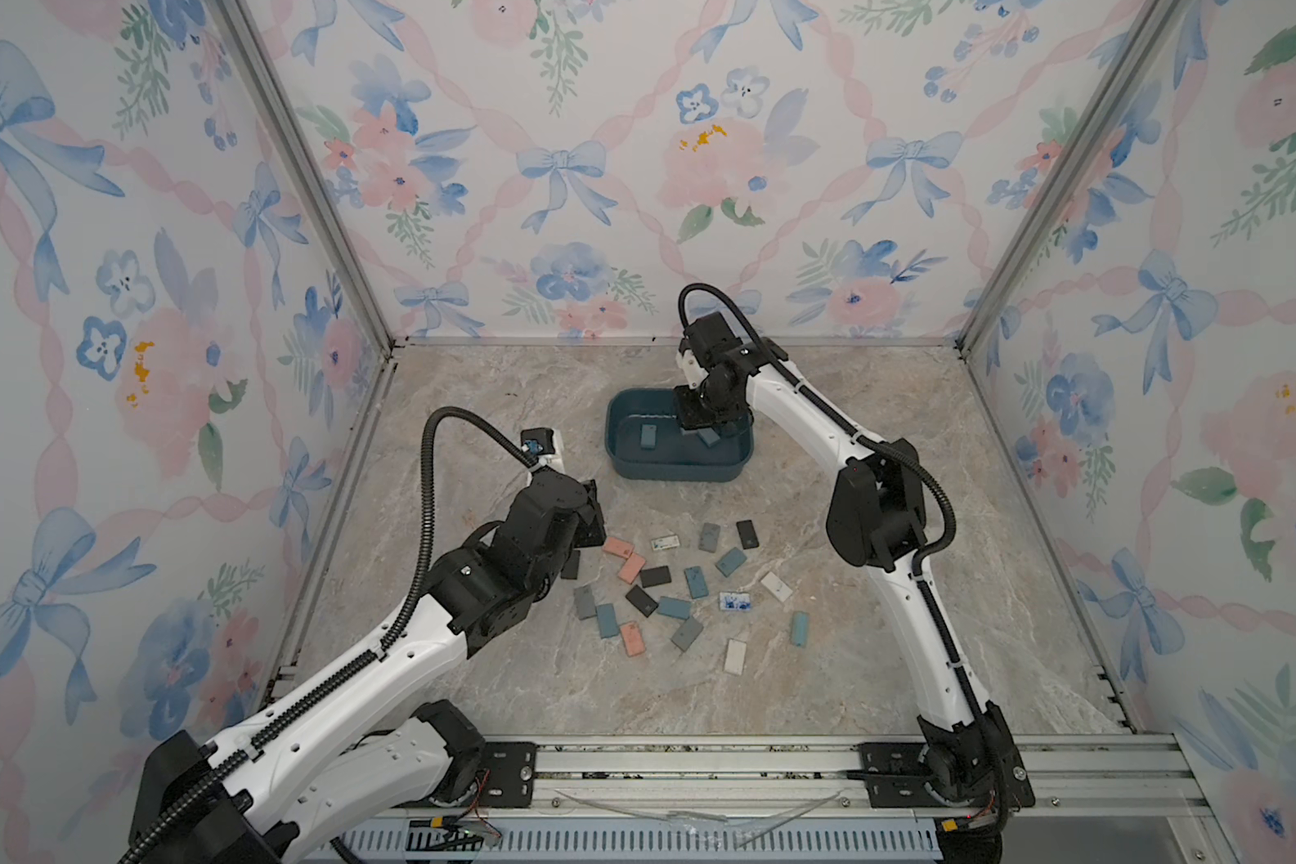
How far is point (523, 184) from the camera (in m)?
0.998
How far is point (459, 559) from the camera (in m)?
0.556
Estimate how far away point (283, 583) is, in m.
0.931
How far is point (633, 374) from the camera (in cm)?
117.4
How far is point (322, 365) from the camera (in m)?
1.050
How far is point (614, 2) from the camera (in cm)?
80.8
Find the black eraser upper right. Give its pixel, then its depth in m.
(746, 530), 0.965 m
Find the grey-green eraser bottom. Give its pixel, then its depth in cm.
(687, 633), 86.3 cm
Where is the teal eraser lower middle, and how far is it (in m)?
(682, 609), 0.892 m
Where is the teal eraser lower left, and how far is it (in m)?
(607, 615), 0.885 m
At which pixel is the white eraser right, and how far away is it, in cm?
(781, 590), 90.0 cm
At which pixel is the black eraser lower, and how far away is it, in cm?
(639, 597), 89.9 cm
